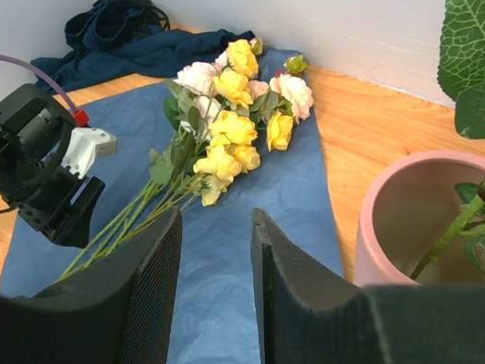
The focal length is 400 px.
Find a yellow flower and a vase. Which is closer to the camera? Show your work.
Yellow flower: pixel (281, 121), depth ≈ 56.1 cm
Vase: pixel (411, 204), depth ≈ 25.1 cm
Comparison: 25.1 < 56.1
Closer to the camera: vase
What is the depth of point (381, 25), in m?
0.496
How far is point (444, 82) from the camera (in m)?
0.124
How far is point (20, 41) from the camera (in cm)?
80.4
